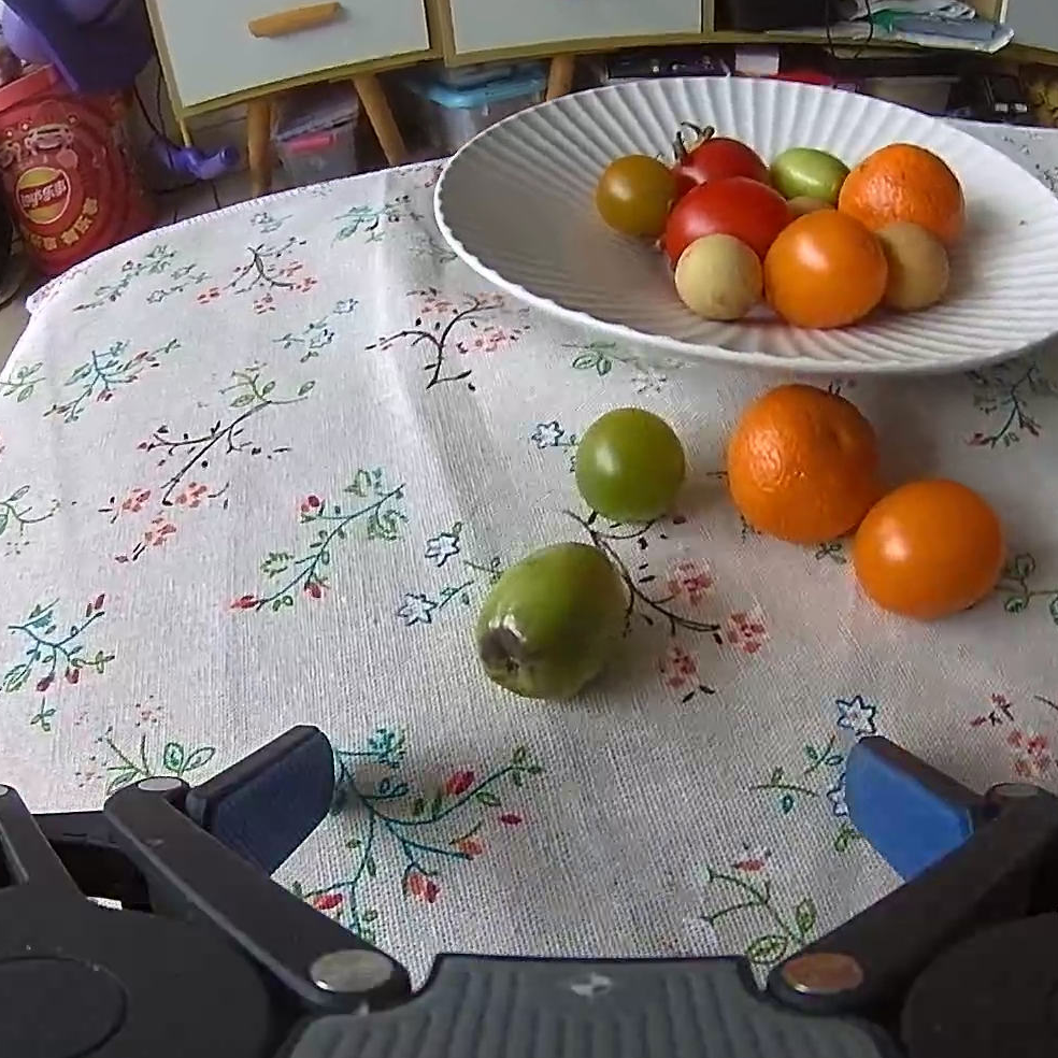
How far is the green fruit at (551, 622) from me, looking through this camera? About 149 millimetres.
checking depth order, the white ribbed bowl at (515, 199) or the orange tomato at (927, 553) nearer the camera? The orange tomato.
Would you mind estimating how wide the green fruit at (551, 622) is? About 26 millimetres.
